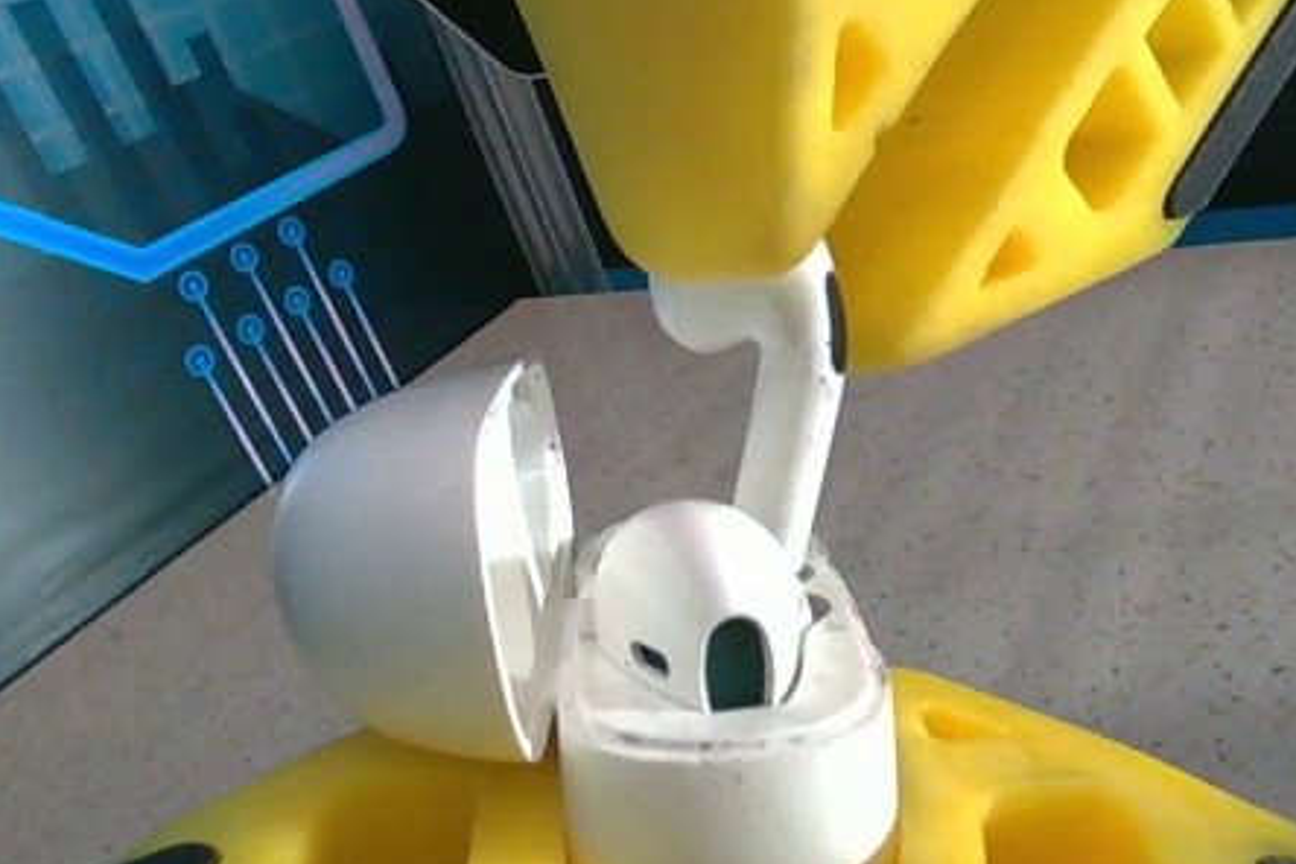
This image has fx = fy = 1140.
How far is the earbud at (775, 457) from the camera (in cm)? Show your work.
Physical size ≈ 2.0 cm
Edge pixels: (741, 282), (797, 566)
Size in the image = √((797 - 741)² + (566 - 282)²) = 289 px
Depth = focal length · physical size / size in the image = 1140 · 2.0 / 289 = 7.9 cm
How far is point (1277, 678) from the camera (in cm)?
31.1
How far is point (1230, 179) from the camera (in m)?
0.605
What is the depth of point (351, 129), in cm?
74.0
